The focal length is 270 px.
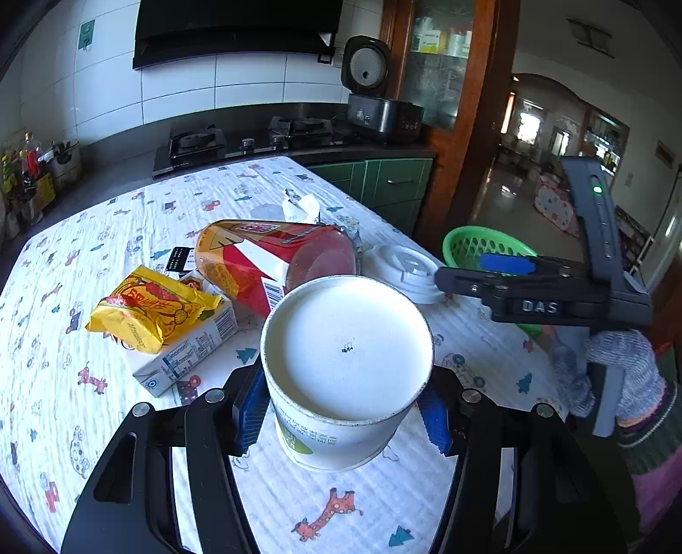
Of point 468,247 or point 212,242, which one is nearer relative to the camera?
point 212,242

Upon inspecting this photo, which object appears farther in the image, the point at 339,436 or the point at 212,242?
the point at 212,242

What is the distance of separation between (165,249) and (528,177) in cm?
608.5

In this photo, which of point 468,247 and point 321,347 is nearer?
point 321,347

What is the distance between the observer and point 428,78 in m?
0.974

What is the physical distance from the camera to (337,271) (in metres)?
0.171

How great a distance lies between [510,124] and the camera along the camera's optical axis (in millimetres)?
4114

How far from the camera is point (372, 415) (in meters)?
0.066

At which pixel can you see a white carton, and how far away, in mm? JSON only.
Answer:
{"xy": [191, 347], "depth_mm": 183}

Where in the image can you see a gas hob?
[251,138]

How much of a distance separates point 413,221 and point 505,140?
5.242 m

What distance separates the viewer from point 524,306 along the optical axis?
0.130m

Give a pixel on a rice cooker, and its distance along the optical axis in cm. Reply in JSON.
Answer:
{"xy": [380, 110], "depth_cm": 88.0}

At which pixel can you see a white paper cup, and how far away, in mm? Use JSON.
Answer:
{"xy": [346, 364], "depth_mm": 75}

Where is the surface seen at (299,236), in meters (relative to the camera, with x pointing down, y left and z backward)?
(-0.025, 0.025, -0.160)

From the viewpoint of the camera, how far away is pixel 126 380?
0.554 ft

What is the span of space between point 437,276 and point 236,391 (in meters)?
0.161

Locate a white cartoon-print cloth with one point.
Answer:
(90,414)

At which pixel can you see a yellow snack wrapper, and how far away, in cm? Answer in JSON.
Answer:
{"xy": [148, 308], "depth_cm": 14.8}

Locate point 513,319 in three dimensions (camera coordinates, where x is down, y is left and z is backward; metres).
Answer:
(0.025, -0.103, -0.133)

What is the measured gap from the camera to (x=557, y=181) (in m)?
3.567

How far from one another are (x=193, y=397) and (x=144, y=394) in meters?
0.050

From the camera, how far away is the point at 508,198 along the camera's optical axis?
3113 millimetres
